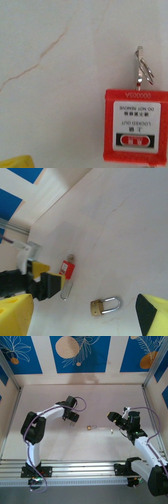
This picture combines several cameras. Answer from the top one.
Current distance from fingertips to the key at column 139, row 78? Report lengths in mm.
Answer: The key at column 139, row 78 is 57 mm away.
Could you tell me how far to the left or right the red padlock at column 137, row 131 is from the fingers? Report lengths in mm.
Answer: For the red padlock at column 137, row 131: 16 mm right.
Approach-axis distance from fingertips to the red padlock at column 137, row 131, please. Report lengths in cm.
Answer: Around 1.2 cm forward.
